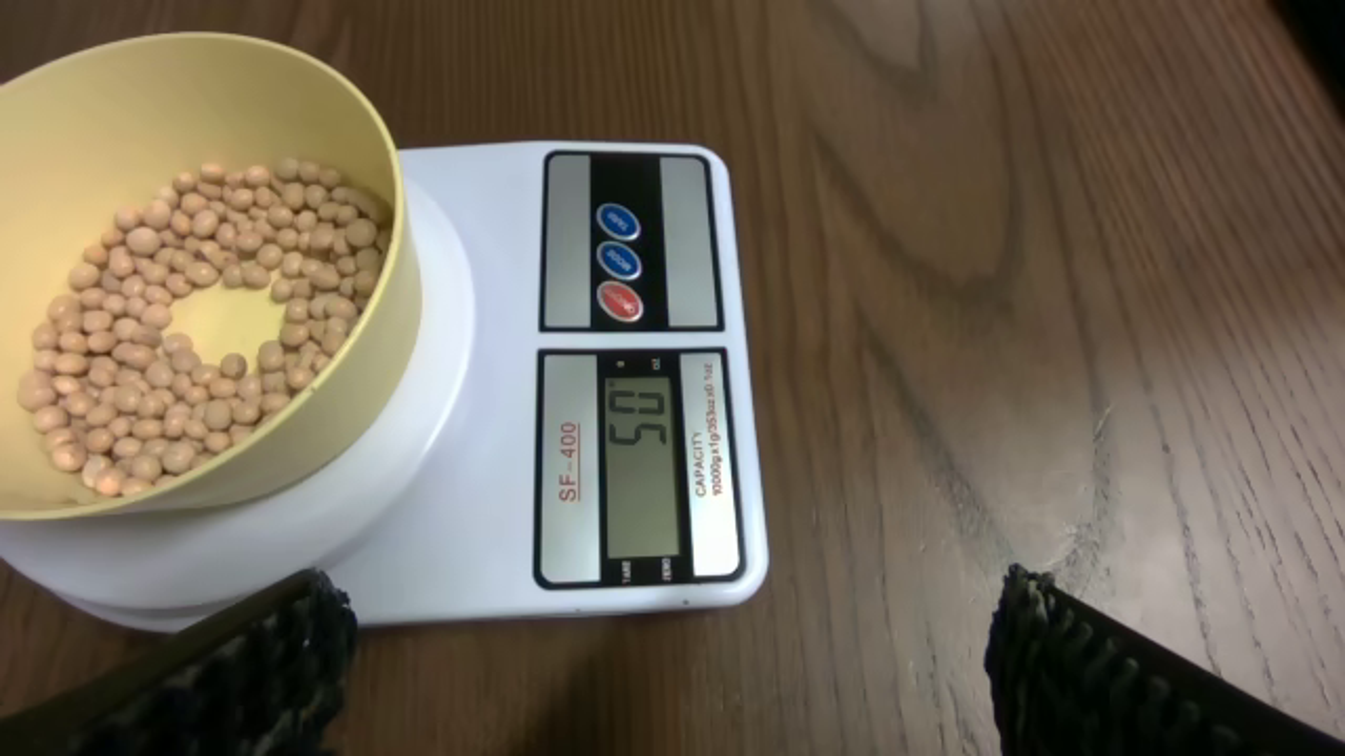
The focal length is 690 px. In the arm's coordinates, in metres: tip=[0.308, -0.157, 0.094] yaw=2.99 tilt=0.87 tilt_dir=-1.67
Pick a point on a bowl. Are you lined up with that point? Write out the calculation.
Bowl: at (152, 106)
Going straight down, the gripper lands at: (695, 649)
Offset right in the image ≈ -0.140 m
Offset up in the image ≈ 0.128 m
Image right, in the arm's axes = (cos(yaw), sin(yaw)) = (cos(2.99), sin(2.99)) = (-0.989, 0.151)
Image up, in the arm's axes = (-sin(yaw), cos(yaw)) = (-0.151, -0.989)
Move = offset right × image right + offset up × image up = -0.140 × (-0.989, 0.151) + 0.128 × (-0.151, -0.989) = (0.119, -0.148) m
Goal = tip + move = (0.308, -0.157) + (0.119, -0.148) = (0.427, -0.305) m
Distance to move = √(0.119² + (-0.148)²) = 0.190 m
Lined up (within 0.02 m)? 0.190 ≥ 0.02, so no
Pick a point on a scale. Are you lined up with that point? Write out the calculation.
Scale: at (539, 492)
Going straight down, the gripper lands at: (695, 649)
Offset right in the image ≈ -0.041 m
Offset up in the image ≈ 0.038 m
Image right, in the arm's axes = (cos(yaw), sin(yaw)) = (cos(2.99), sin(2.99)) = (-0.989, 0.151)
Image up, in the arm's axes = (-sin(yaw), cos(yaw)) = (-0.151, -0.989)
Move = offset right × image right + offset up × image up = -0.041 × (-0.989, 0.151) + 0.038 × (-0.151, -0.989) = (0.035, -0.044) m
Goal = tip + move = (0.308, -0.157) + (0.035, -0.044) = (0.343, -0.201) m
Distance to move = √(0.035² + (-0.044)²) = 0.056 m
Lined up (within 0.02 m)? 0.056 ≥ 0.02, so no
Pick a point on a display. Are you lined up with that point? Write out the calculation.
Display: at (637, 397)
Going straight down, the gripper lands at: (695, 649)
Offset right in the image ≈ -0.016 m
Offset up in the image ≈ 0.067 m
Image right, in the arm's axes = (cos(yaw), sin(yaw)) = (cos(2.99), sin(2.99)) = (-0.989, 0.151)
Image up, in the arm's axes = (-sin(yaw), cos(yaw)) = (-0.151, -0.989)
Move = offset right × image right + offset up × image up = -0.016 × (-0.989, 0.151) + 0.067 × (-0.151, -0.989) = (0.006, -0.069) m
Goal = tip + move = (0.308, -0.157) + (0.006, -0.069) = (0.314, -0.226) m
Distance to move = √(0.006² + (-0.069)²) = 0.069 m
Lined up (within 0.02 m)? 0.069 ≥ 0.02, so no
